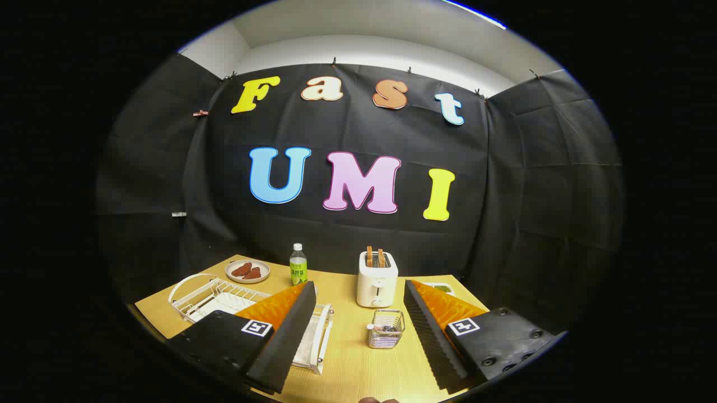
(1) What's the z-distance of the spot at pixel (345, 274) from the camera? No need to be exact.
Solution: 78 cm
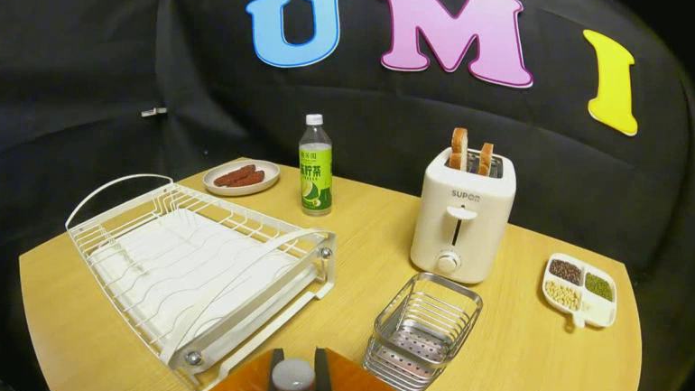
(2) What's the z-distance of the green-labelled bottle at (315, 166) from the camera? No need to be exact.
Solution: 51 cm
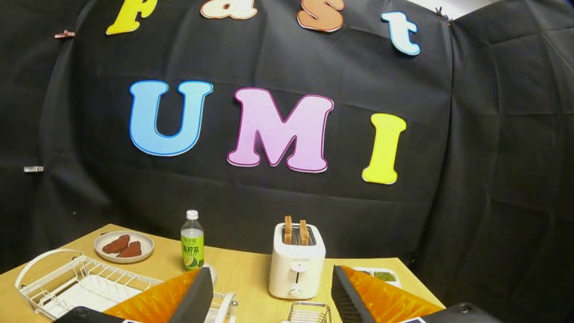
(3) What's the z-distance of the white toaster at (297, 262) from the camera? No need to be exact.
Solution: 50 cm
